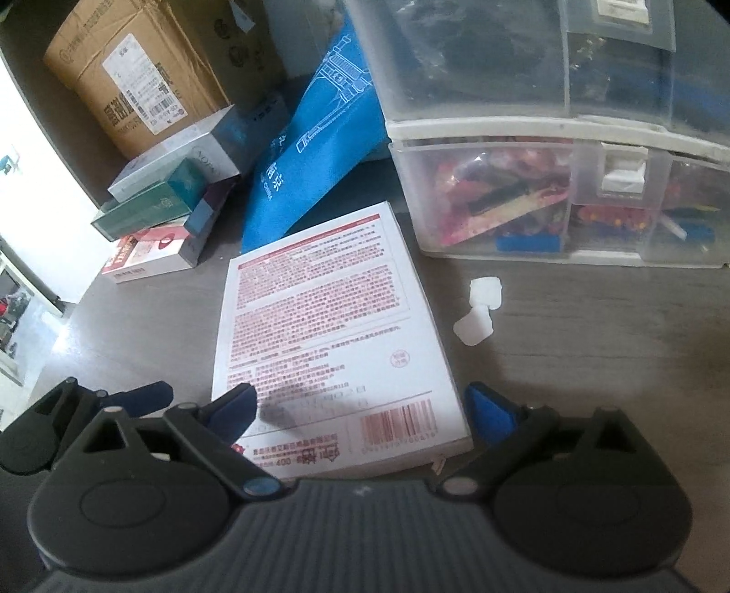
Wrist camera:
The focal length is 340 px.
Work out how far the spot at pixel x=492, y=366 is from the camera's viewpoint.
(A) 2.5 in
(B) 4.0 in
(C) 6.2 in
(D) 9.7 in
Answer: C
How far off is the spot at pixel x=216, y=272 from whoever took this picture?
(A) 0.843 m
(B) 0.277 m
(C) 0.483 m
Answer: B
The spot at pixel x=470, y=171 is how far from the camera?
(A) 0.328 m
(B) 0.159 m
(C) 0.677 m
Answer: B
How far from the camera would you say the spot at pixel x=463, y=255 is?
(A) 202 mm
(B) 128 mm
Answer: A
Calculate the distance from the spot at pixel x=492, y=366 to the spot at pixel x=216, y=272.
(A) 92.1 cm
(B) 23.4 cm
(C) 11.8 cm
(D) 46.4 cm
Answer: B
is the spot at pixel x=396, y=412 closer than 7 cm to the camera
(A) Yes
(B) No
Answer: B
